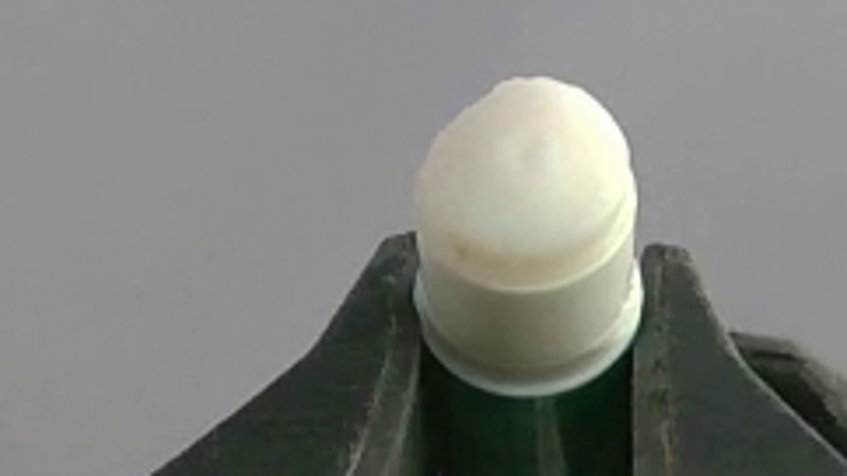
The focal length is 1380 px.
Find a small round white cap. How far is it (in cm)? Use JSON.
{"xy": [523, 201], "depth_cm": 10.7}
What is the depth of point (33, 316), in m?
0.746
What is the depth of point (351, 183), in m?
0.733
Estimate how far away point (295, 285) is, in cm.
74.2
